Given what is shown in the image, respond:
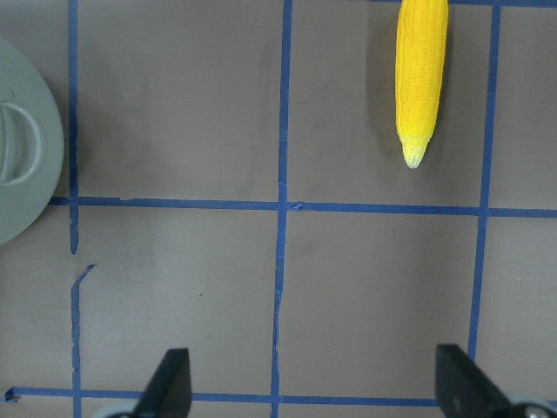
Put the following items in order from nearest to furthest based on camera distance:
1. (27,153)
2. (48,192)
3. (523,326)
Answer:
(27,153) → (48,192) → (523,326)

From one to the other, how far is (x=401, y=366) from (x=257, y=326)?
0.598 ft

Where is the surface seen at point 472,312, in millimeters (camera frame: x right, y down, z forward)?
(231, 122, 483)

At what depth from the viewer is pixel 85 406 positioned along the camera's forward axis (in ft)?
1.624

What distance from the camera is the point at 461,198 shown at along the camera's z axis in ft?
1.539

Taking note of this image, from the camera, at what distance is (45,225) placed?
471 mm

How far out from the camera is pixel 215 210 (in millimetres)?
470

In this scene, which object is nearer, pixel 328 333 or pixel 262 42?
pixel 262 42

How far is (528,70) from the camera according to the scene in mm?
453

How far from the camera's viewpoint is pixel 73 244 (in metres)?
0.474

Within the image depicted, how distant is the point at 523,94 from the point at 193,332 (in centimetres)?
47.1

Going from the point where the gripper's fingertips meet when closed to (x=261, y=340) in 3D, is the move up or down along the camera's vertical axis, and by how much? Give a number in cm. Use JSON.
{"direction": "down", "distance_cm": 9.9}

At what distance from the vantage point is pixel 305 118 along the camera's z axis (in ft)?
1.505

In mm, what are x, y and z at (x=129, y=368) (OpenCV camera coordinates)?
(-183, 192, 490)

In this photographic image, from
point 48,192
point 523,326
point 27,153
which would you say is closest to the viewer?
point 27,153

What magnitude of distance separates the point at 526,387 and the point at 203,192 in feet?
1.511

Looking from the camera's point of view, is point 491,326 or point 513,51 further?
point 491,326

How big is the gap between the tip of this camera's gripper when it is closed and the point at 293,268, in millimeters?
317

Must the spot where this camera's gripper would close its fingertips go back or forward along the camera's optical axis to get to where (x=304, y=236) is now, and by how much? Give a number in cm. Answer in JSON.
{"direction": "forward", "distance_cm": 31.3}

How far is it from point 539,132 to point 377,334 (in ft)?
0.984

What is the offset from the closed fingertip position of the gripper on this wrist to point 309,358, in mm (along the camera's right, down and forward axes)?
(24, 121, 329)

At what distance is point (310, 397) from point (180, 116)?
0.369 m

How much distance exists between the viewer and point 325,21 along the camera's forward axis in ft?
1.469

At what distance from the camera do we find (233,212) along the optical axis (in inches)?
18.51

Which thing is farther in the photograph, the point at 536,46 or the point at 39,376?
the point at 39,376

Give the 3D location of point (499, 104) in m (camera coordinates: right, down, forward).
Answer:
(0.250, -0.121, 0.457)

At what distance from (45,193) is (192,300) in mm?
201
